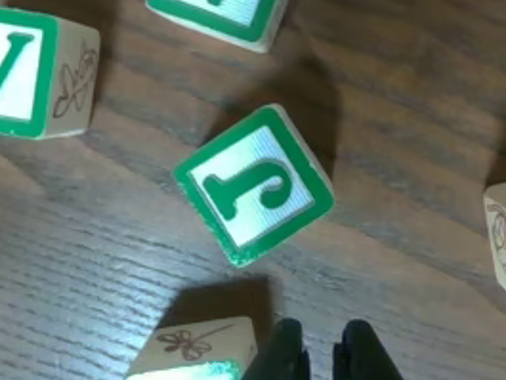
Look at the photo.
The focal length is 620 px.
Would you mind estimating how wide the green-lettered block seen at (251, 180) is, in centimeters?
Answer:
approx. 3.0 cm
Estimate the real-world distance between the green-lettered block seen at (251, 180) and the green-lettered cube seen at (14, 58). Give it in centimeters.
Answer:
approx. 6.4 cm
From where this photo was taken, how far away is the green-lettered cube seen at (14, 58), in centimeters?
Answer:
approx. 14.9 cm
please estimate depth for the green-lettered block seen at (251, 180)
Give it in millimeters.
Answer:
approx. 151 mm
